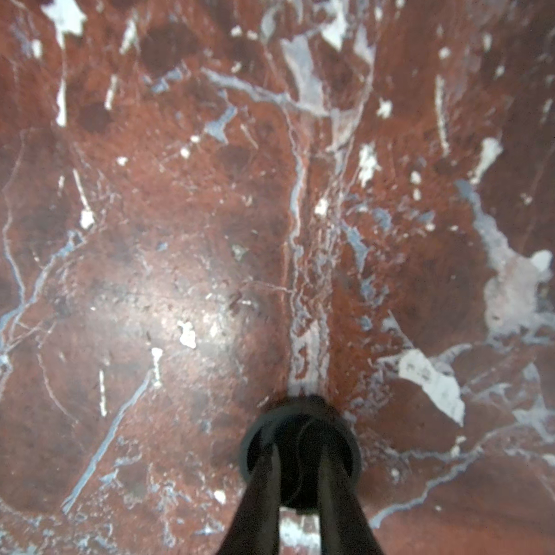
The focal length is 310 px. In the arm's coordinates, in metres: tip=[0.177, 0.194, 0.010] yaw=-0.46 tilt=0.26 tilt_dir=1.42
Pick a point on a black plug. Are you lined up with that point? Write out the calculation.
Black plug: pixel (300, 480)
Going straight down, the gripper lands at: (298, 457)
Gap right in the picture ≈ 0.000 m
Gap up in the picture ≈ -0.005 m
Picture right, in the arm's axes = (cos(yaw), sin(yaw)) = (cos(-0.46), sin(-0.46)) = (0.896, -0.444)
Picture up, in the arm's axes = (-sin(yaw), cos(yaw)) = (0.444, 0.896)
Move = gap right * picture right + gap up * picture up = 0.000 * (0.896, -0.444) + (-0.005) * (0.444, 0.896) = (-0.002, -0.004) m
New position = tip + move = (0.177, 0.194) + (-0.002, -0.004) = (0.175, 0.190) m
Length of the move = sqrt((-0.002)^2 + (-0.004)^2) = 0.004 m
Lined up (within 0.02 m)? 0.004 < 0.02, so yes
